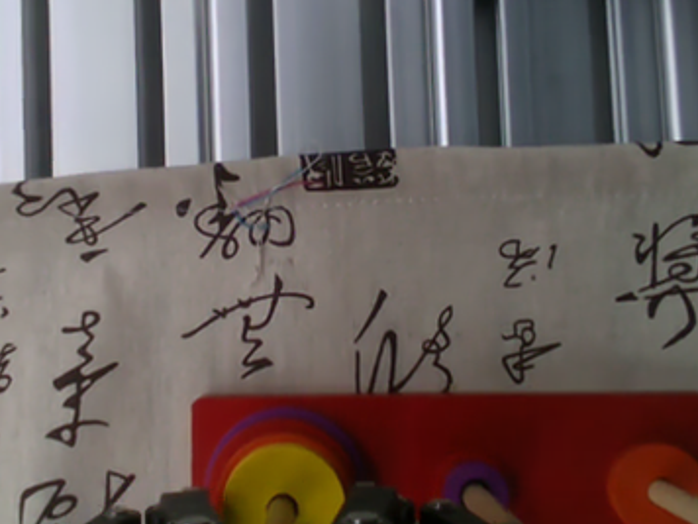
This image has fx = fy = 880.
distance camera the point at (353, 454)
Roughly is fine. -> Roughly 291 mm from the viewpoint.
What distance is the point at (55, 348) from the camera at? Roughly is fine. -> The depth is 299 mm.
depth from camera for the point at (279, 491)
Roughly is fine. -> I'd say 263 mm.
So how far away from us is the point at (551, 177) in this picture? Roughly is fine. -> That's 305 mm.
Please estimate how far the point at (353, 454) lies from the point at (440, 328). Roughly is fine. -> ~52 mm
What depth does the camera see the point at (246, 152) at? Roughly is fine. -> The point at (246, 152) sits about 310 mm away.
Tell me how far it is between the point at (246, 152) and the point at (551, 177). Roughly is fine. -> Somewhere around 105 mm.
